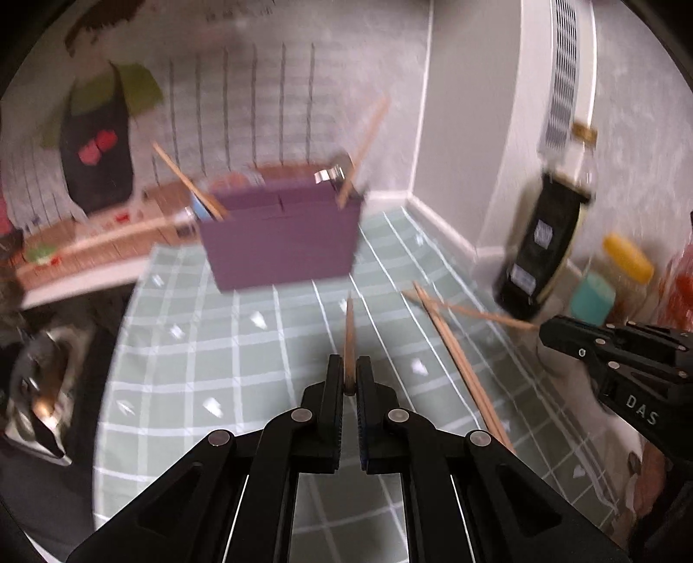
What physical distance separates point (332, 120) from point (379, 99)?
0.082 m

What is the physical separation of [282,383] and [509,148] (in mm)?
343

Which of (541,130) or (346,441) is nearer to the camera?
(346,441)

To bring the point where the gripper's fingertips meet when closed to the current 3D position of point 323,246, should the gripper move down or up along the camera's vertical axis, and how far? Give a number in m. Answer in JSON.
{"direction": "up", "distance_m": 0.088}

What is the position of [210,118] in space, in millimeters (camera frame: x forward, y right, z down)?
(278, -193, -246)

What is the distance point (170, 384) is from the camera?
0.674 ft

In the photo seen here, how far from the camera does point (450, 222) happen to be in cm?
36.1

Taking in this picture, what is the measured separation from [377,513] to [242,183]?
17.09 inches

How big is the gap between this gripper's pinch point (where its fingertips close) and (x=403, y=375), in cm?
12.9

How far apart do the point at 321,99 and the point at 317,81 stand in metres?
0.030

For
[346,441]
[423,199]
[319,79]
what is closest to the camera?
[346,441]

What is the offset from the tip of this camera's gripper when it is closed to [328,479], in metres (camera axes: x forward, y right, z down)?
(0.032, -0.014, 0.104)

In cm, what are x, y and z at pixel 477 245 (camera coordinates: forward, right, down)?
(31.6, 16.9, -6.2)

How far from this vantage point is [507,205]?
0.281 metres

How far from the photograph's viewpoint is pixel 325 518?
0.138 metres

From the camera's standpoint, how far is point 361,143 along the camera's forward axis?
0.373 metres

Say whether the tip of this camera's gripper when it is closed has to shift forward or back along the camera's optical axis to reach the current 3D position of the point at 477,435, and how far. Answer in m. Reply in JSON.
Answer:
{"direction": "back", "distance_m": 0.068}

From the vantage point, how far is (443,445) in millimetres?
66

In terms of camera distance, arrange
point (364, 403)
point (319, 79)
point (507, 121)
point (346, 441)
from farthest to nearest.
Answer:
1. point (319, 79)
2. point (507, 121)
3. point (346, 441)
4. point (364, 403)

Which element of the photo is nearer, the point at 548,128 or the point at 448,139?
the point at 548,128

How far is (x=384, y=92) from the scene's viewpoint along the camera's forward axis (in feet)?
1.053

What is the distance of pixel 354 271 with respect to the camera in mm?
356

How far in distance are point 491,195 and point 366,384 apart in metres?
0.285

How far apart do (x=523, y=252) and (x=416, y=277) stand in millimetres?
148

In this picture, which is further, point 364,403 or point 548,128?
point 548,128

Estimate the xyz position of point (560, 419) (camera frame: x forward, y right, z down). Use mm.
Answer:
(183, 216, 128)

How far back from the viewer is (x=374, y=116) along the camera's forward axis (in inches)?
13.63
